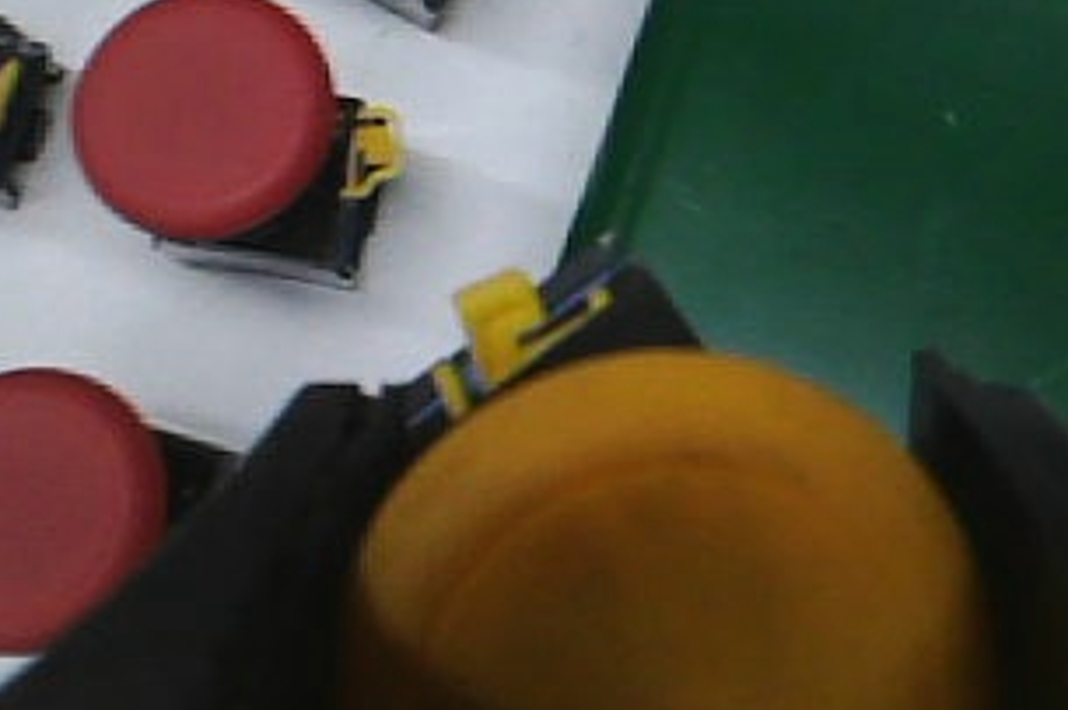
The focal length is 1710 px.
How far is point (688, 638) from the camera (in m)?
0.096
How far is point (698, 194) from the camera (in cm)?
25.5
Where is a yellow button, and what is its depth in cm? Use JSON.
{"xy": [670, 655], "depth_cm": 9.5}
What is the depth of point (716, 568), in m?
0.097
